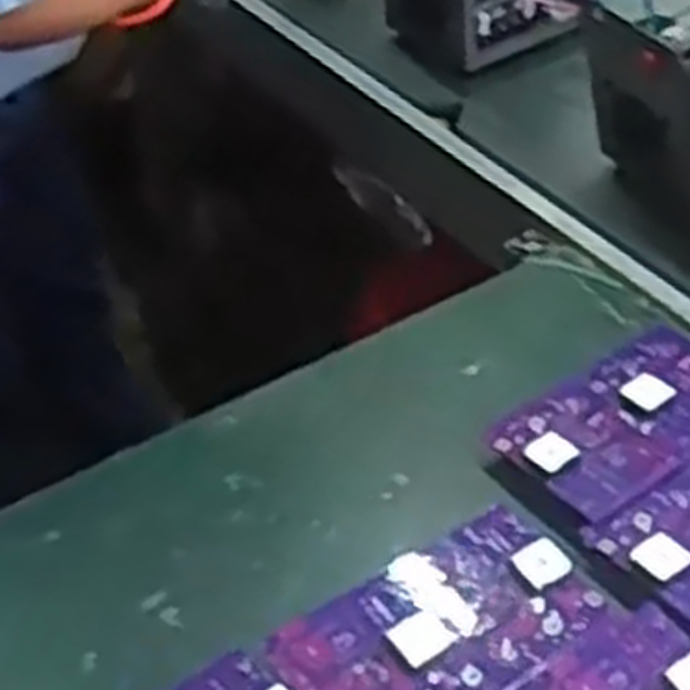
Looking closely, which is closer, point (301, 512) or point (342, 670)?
point (342, 670)

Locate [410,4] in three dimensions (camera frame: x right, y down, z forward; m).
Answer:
(0.073, -0.379, 1.482)

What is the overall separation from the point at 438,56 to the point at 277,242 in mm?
873

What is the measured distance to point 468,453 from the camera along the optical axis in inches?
41.48

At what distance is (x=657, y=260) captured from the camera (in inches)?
48.07

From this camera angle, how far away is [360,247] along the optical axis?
7.679ft

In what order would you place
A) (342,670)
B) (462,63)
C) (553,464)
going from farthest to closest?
(462,63) > (553,464) > (342,670)

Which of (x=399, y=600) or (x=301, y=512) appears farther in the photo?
(x=301, y=512)

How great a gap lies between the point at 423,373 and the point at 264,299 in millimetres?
1245

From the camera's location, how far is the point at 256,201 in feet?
7.393

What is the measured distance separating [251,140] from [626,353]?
123.0 cm

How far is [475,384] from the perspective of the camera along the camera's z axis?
1100mm

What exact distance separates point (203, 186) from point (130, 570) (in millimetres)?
1301

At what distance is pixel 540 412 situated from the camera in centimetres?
103.4

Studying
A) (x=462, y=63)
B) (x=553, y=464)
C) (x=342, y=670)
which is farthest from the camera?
(x=462, y=63)

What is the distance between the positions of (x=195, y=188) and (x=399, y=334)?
113.8 cm

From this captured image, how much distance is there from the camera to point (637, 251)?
123.5 centimetres

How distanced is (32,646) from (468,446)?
348mm

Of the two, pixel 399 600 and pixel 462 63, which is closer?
pixel 399 600

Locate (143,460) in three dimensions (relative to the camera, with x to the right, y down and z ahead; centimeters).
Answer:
(-15.1, 8.6, 104.8)

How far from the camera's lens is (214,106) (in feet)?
7.036

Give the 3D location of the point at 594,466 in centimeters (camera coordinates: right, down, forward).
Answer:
(18.1, 8.8, 97.8)

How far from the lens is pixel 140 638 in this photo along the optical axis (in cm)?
94.4
